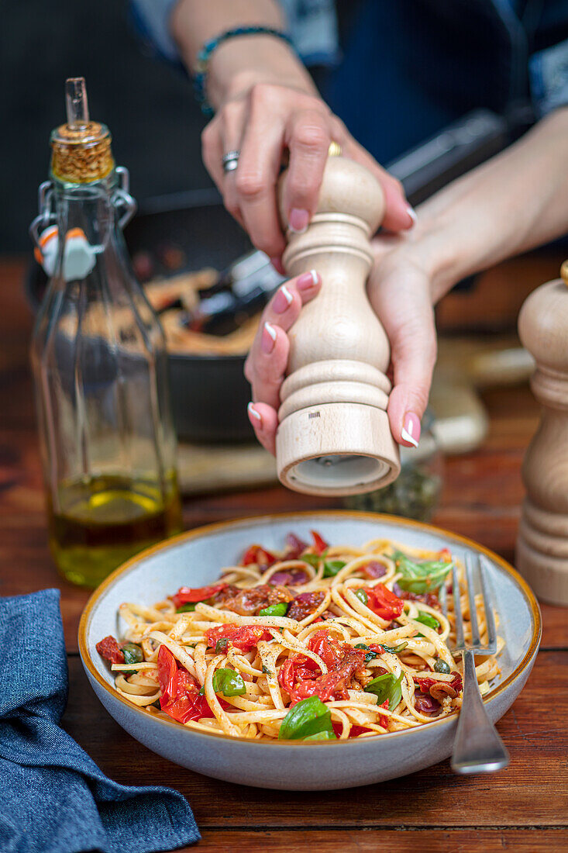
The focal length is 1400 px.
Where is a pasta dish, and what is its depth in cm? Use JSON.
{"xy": [304, 644], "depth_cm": 68.9}
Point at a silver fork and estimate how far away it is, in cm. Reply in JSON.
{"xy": [473, 711], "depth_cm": 62.4}
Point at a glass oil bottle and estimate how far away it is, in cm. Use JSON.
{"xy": [99, 364], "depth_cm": 83.6}
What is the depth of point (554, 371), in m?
0.77
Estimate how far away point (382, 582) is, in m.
0.75
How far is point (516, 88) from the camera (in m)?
1.23
